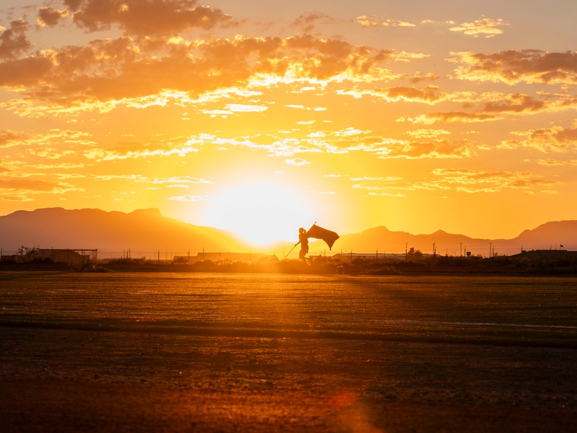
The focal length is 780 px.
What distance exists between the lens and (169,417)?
29.2 feet

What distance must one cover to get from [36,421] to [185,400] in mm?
1883

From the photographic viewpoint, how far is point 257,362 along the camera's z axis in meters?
12.9

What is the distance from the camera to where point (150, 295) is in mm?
29538

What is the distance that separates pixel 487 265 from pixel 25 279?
45.0 meters

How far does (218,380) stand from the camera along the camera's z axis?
11170mm

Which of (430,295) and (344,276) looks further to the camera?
(344,276)

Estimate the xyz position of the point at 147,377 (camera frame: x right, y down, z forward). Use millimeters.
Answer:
(-2048, 2333, 11371)

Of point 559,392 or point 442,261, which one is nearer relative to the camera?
point 559,392

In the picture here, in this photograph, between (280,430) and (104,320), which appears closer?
(280,430)

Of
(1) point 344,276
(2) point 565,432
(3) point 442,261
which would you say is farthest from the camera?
(3) point 442,261

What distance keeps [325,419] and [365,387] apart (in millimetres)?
1957

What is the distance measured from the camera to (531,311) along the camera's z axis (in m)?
22.8

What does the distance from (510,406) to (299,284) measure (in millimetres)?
30830

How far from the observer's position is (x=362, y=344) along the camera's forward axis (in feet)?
49.5

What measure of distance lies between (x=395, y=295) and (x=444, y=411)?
2105 centimetres

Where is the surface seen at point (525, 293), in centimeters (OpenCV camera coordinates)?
(991, 321, 3250)

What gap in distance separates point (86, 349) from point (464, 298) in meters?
17.7

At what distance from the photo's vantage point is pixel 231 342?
15320 mm

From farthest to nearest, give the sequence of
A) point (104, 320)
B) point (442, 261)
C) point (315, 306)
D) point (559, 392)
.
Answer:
point (442, 261), point (315, 306), point (104, 320), point (559, 392)

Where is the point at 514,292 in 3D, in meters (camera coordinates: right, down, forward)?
(9.58, 3.23, 33.04)

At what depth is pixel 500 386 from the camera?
1067cm

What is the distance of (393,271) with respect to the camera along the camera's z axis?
60.3 meters
